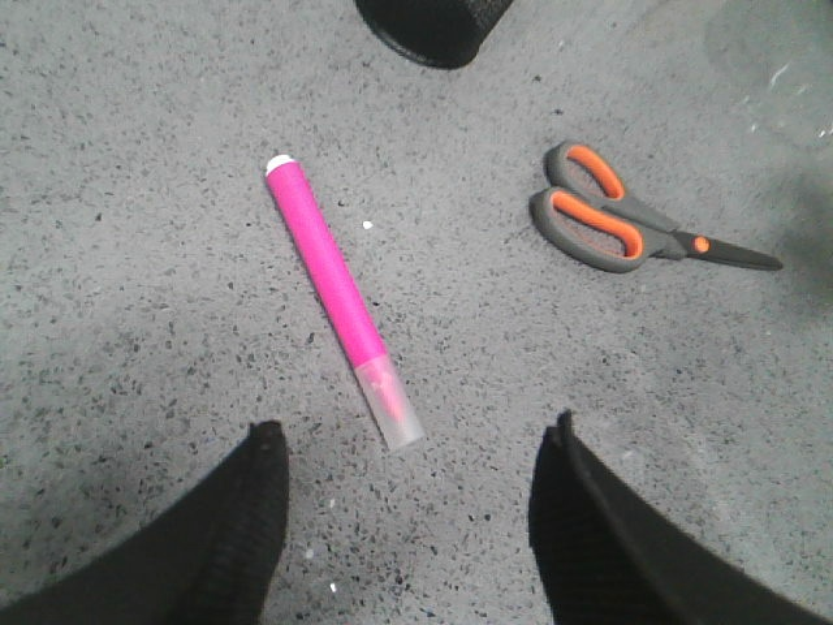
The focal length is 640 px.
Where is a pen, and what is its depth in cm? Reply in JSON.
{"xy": [380, 383], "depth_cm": 25.1}
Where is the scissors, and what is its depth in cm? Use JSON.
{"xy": [612, 211], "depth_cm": 36.5}
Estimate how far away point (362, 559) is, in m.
0.23
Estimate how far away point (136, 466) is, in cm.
21.1
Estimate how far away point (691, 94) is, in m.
0.47
